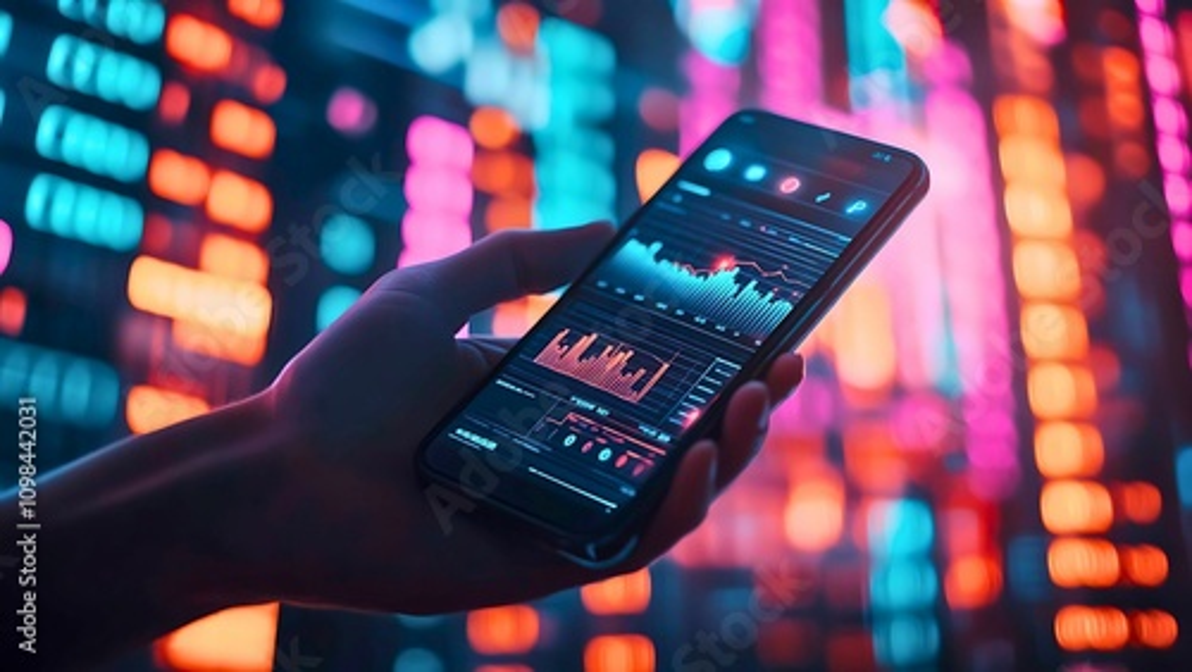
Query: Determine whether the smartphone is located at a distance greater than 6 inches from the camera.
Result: yep
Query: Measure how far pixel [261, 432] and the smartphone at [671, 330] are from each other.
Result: roughly 4.7 inches
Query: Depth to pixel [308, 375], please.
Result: roughly 14.6 inches
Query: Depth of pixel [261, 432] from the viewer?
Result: roughly 14.6 inches
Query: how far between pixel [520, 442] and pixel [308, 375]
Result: roughly 2.5 inches
